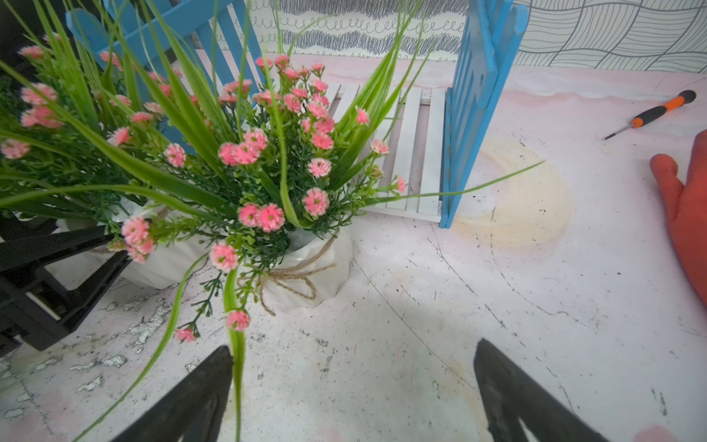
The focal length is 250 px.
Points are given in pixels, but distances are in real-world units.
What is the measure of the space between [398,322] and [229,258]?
0.526 feet

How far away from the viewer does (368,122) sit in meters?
0.12

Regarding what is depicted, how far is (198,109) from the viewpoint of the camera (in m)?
0.13

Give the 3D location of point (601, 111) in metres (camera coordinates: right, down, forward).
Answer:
(0.339, -0.131, 0.332)

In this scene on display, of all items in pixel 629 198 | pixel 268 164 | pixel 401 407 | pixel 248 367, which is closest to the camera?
pixel 268 164

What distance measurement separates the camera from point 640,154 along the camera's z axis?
0.935 ft

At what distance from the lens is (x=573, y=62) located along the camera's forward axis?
41.2 centimetres

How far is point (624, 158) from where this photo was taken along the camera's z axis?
0.930ft

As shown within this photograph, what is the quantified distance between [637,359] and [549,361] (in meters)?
0.06

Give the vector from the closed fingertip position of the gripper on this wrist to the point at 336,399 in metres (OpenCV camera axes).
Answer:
(-0.010, 0.074, 0.087)

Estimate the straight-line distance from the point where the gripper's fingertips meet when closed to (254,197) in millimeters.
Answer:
80

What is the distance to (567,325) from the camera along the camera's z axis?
0.643 feet

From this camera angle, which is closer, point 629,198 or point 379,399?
point 379,399

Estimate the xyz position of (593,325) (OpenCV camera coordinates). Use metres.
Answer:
(0.192, 0.080, 0.195)

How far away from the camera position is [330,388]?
18.6 cm

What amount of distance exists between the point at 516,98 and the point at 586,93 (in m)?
0.10

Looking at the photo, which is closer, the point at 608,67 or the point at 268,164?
the point at 268,164

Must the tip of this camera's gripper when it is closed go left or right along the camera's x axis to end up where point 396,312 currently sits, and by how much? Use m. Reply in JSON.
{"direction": "right", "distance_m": 0.040}

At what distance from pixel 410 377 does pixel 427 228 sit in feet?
0.42

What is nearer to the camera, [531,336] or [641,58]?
[531,336]

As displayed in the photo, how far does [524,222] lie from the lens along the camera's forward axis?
250 millimetres

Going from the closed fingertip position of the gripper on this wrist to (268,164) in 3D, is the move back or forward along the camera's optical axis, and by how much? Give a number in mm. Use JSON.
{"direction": "forward", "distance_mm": 27}

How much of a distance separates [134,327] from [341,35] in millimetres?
521

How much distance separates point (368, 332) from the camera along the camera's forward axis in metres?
0.21

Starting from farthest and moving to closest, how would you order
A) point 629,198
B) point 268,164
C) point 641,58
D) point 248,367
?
point 641,58 → point 629,198 → point 248,367 → point 268,164

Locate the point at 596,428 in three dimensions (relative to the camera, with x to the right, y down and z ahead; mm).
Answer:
(161, 129, 162)

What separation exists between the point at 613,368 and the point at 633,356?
0.063ft
